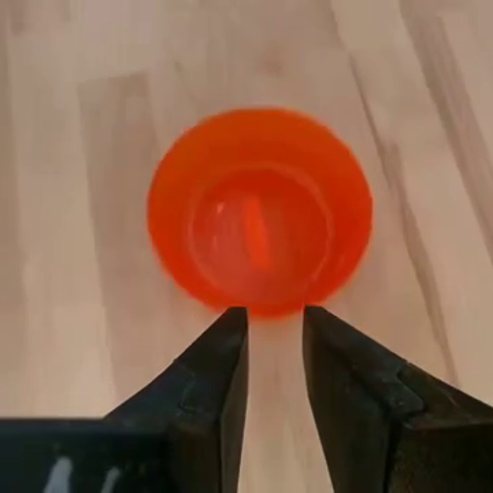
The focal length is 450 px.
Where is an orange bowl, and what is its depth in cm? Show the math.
Position in the image: (262, 210)
Edges: (148, 212), (371, 212)
Apparent size = 371 − 148 = 223 px
Real size ≈ 12.7 cm
Depth = focal length × real size / apparent size = 450 × 12.7 / 223 = 25.6 cm
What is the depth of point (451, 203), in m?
0.28
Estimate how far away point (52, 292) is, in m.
0.27
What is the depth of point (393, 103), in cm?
30.4
